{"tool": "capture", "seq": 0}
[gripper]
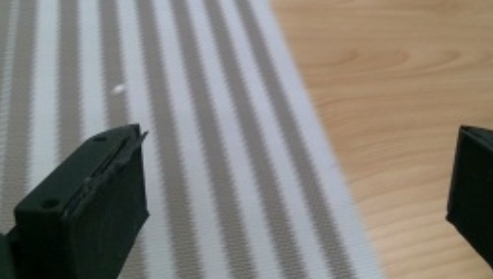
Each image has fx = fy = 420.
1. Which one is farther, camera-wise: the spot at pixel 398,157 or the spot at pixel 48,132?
the spot at pixel 398,157
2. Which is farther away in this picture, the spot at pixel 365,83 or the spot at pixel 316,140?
the spot at pixel 365,83
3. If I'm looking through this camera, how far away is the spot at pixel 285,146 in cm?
about 22.5 centimetres
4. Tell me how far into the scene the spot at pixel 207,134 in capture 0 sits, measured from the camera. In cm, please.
about 21.9 centimetres
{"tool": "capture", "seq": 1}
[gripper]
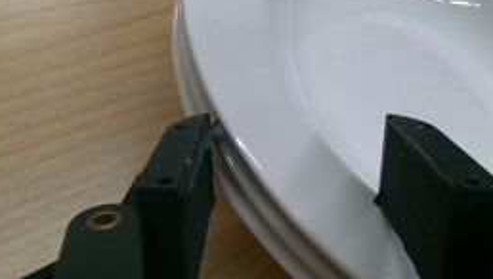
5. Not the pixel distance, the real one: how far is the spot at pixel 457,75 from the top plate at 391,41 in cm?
about 3.9 centimetres
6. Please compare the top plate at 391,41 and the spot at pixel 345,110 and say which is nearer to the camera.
the spot at pixel 345,110
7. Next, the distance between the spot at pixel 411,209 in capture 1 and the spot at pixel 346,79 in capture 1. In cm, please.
about 10.2 centimetres
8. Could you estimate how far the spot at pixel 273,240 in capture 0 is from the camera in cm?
about 19.3 centimetres
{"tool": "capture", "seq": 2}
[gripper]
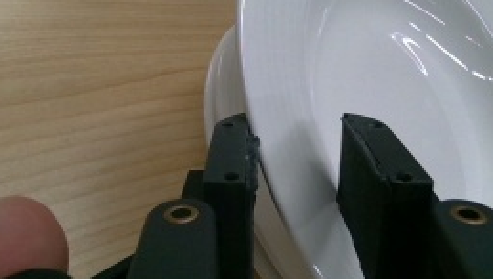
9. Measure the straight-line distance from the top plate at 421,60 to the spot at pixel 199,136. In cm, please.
about 11.5 centimetres
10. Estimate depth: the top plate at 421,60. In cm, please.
about 20.1 centimetres
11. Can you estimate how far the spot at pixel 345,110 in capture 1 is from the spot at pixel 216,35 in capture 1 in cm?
about 7.8 centimetres
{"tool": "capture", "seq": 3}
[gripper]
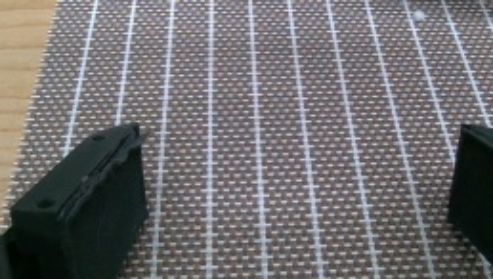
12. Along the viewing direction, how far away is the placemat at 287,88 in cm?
about 11.9 centimetres
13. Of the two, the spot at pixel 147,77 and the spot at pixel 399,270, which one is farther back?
the spot at pixel 147,77
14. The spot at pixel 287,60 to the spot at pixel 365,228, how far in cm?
about 5.4 centimetres
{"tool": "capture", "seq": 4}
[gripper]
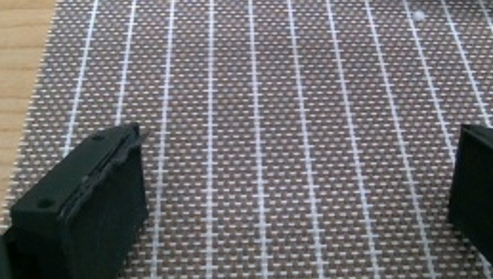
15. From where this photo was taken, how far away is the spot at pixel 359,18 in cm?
about 13.1 centimetres
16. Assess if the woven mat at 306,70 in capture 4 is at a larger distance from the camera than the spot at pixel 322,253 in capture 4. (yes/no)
yes
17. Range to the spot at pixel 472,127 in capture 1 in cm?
about 18.7 centimetres
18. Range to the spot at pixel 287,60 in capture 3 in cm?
about 12.4 centimetres
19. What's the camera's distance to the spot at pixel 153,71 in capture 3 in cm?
about 12.4 centimetres
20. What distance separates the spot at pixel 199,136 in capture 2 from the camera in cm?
about 19.8 centimetres
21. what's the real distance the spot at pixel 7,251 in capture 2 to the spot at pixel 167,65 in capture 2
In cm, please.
about 15.8 centimetres
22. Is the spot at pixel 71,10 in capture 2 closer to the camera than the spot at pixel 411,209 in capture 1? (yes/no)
no
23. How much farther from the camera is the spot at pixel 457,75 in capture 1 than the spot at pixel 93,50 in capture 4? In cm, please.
7.3 centimetres
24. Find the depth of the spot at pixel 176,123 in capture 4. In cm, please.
about 11.5 centimetres
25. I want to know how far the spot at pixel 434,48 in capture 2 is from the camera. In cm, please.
about 20.4 centimetres
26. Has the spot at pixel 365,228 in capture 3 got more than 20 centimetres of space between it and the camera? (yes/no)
no
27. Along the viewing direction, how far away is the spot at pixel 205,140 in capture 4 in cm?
about 11.3 centimetres
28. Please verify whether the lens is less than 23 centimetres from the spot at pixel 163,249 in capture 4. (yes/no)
yes
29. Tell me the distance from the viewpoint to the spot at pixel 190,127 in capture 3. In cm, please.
about 11.5 centimetres
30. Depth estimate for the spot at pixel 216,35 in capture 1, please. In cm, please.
about 10.7 centimetres
